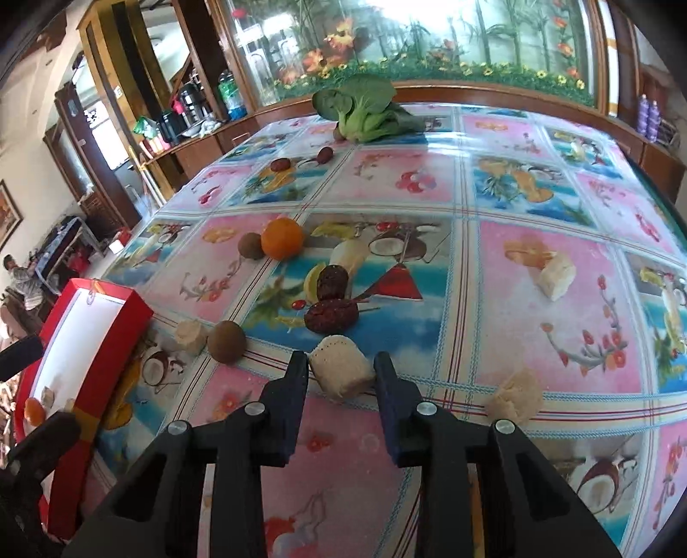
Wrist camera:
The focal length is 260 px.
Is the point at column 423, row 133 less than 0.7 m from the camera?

yep

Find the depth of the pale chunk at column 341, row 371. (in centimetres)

10.7 cm

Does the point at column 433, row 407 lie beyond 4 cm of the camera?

yep

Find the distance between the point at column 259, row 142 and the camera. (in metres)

0.453 m

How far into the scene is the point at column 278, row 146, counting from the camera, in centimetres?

41.0 cm

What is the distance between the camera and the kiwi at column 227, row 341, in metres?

0.139 m

